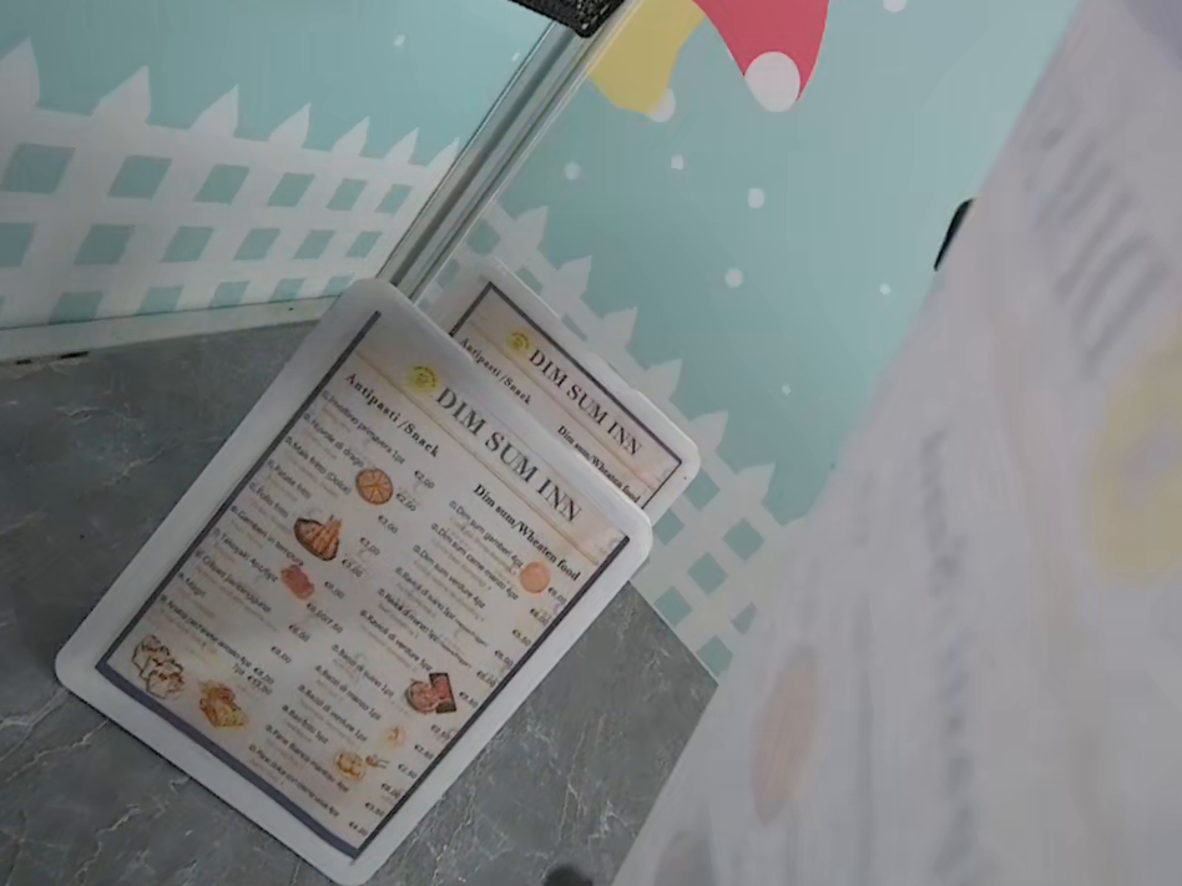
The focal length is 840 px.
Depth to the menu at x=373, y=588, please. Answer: 37.4 cm
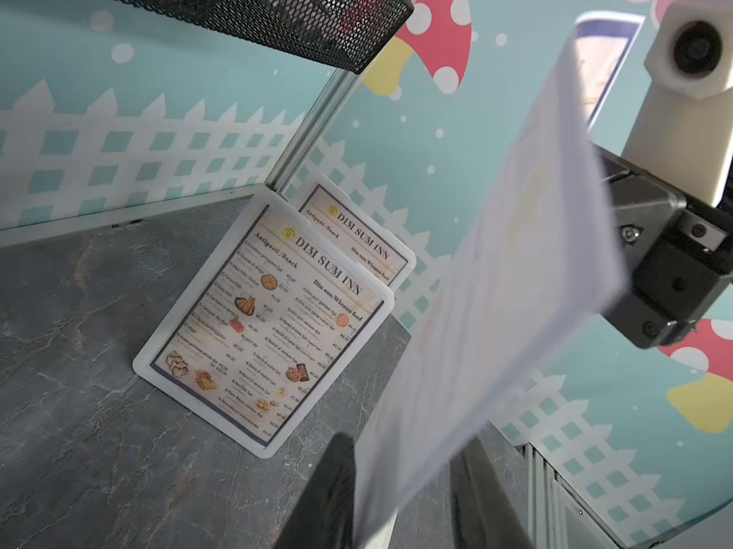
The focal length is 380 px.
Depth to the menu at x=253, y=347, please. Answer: 38.5 cm
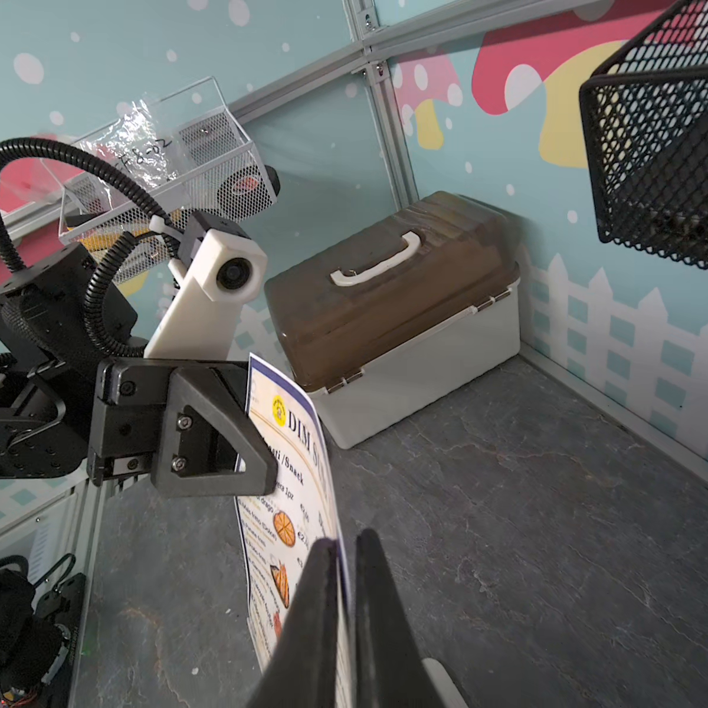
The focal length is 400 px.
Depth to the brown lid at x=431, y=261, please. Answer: 48.9 cm
